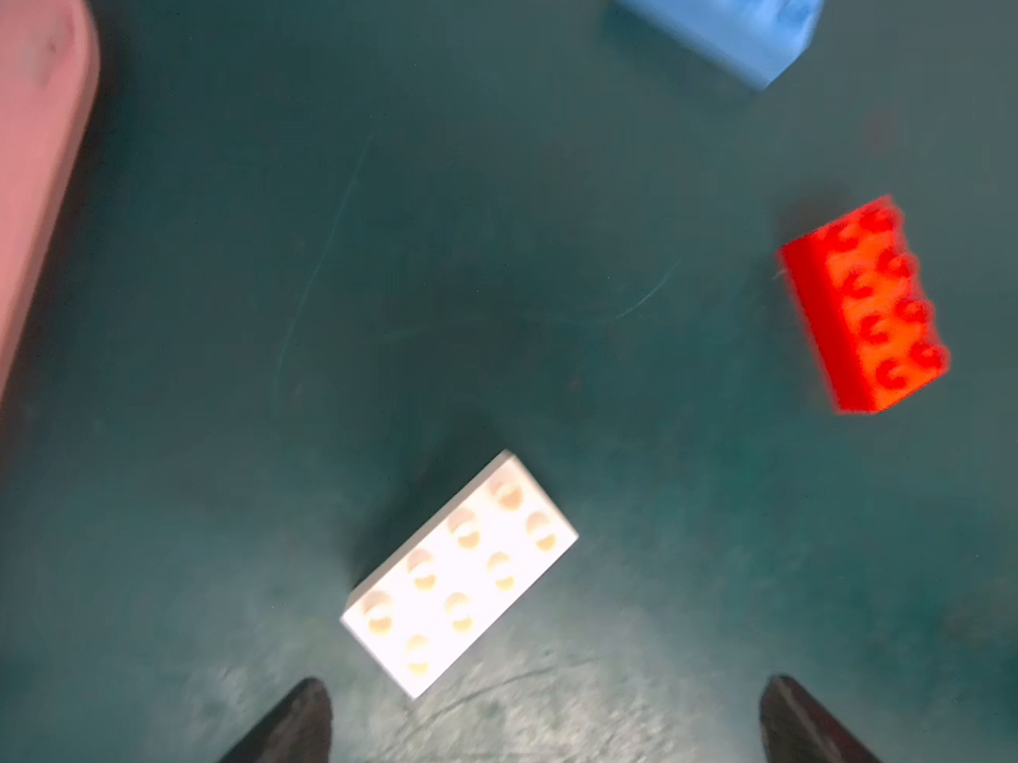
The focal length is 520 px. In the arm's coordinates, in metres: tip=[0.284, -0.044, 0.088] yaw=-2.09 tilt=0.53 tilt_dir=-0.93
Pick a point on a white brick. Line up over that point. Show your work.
White brick: at (461, 571)
Where the gripper would land: (500, 614)
Offset right in the image ≈ -0.011 m
Offset up in the image ≈ 0.012 m
Image right, in the arm's axes = (cos(yaw), sin(yaw)) = (cos(-2.09), sin(-2.09)) = (-0.496, -0.868)
Image up, in the arm's axes = (-sin(yaw), cos(yaw)) = (0.868, -0.496)
Move = offset right · image right + offset up · image up = -0.011 · (-0.496, -0.868) + 0.012 · (0.868, -0.496) = (0.016, 0.004) m
Goal = tip + move = (0.284, -0.044) + (0.016, 0.004) = (0.300, -0.040) m
Length of the move = √(0.016² + 0.004²) = 0.016 m
Already lined up (within 0.02 m)? 0.016 < 0.02, so yes
